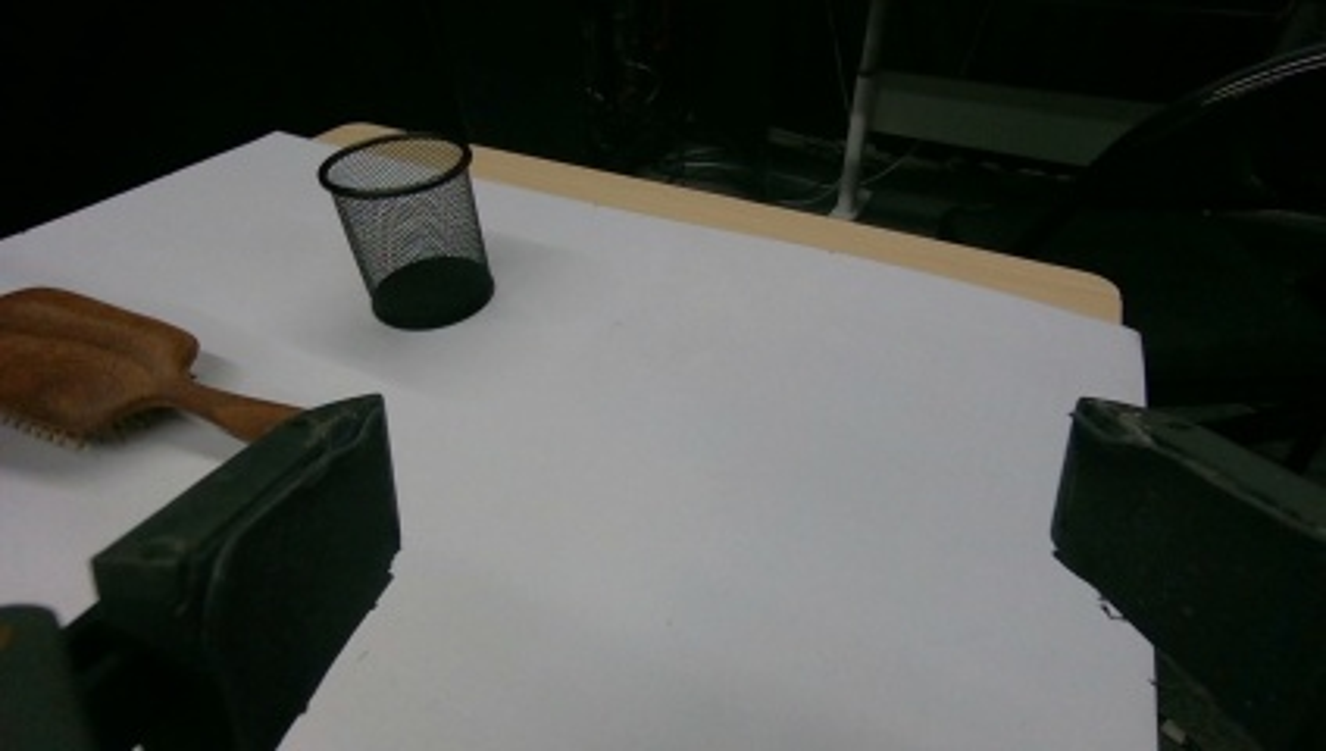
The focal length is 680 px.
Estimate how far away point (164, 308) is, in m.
0.47
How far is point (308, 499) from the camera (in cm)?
6.7
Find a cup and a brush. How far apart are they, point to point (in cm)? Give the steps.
Cup: pixel (411, 229), depth ≈ 39.6 cm
Brush: pixel (92, 367), depth ≈ 35.3 cm
Gap across the image ≈ 17.2 cm
Depth gap = 39.6 - 35.3 = 4.3 cm
Total distance = √(gap across the image² + depth gap²) = √(17.2² + 4.3²) = 17.7 cm
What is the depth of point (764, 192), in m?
1.95
